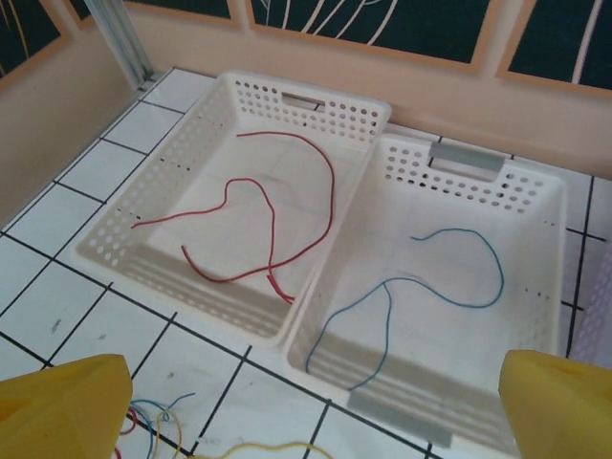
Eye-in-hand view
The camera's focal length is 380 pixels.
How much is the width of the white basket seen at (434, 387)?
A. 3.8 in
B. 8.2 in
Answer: B. 8.2 in
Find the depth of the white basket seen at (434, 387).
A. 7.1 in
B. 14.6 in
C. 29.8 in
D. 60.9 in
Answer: B. 14.6 in
